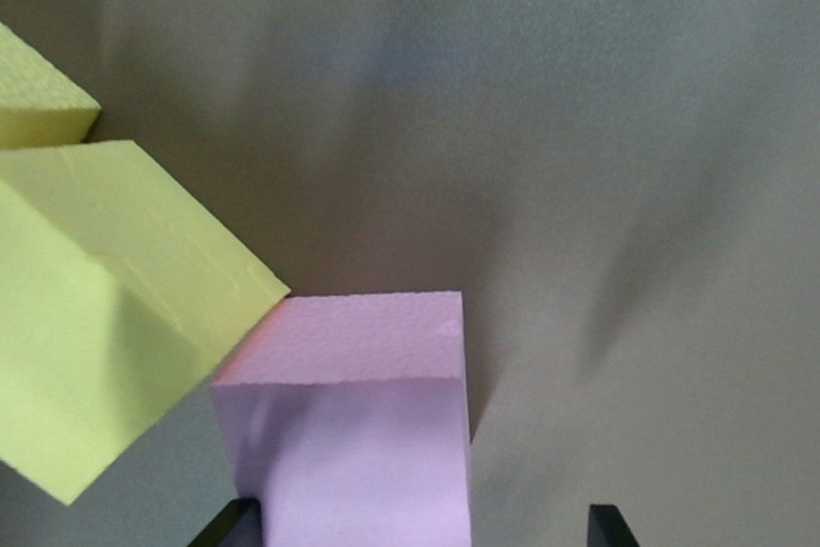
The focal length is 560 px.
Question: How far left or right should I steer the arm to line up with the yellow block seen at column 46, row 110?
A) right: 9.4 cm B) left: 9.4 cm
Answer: B) left: 9.4 cm

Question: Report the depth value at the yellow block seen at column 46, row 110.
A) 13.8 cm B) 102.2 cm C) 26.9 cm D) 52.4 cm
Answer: A) 13.8 cm

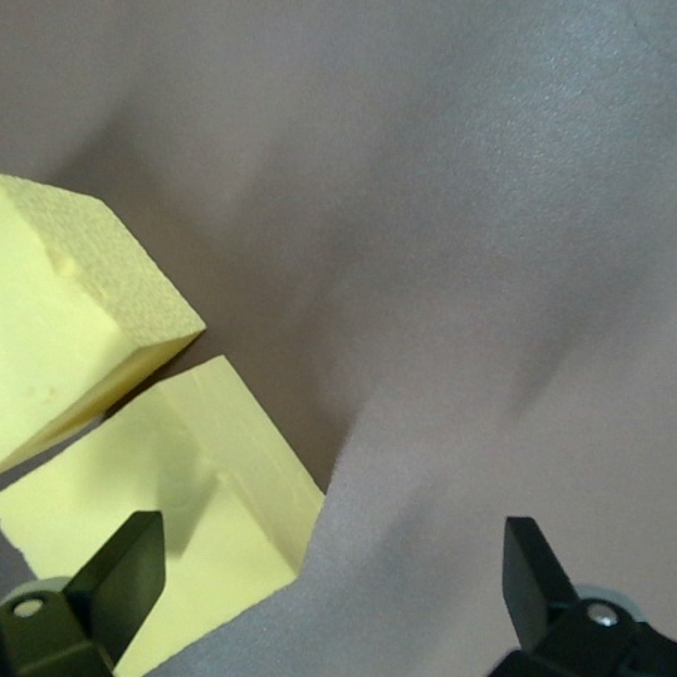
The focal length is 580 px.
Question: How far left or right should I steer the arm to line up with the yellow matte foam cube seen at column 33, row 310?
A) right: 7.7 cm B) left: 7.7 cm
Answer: B) left: 7.7 cm

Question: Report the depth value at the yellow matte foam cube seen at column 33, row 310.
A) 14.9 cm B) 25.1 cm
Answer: A) 14.9 cm

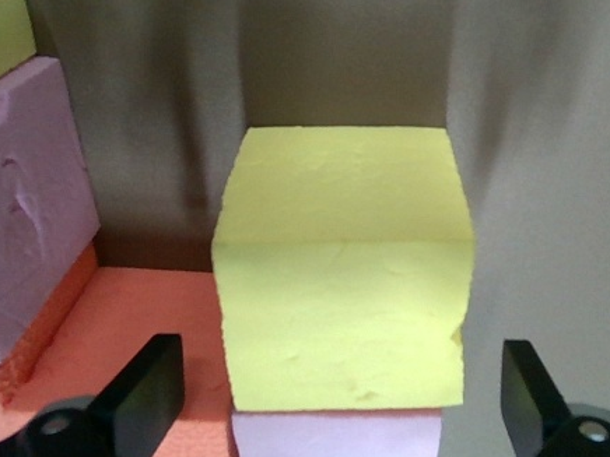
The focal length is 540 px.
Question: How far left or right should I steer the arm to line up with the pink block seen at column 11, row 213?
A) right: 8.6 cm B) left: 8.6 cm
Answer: B) left: 8.6 cm

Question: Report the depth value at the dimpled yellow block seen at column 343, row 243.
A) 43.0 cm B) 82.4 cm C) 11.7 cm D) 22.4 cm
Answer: C) 11.7 cm

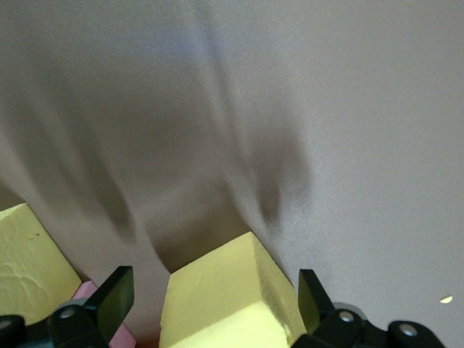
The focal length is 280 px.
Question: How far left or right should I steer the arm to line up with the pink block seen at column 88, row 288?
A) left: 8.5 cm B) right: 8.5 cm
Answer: A) left: 8.5 cm

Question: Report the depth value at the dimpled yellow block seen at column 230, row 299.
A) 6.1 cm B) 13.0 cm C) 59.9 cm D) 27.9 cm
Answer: B) 13.0 cm

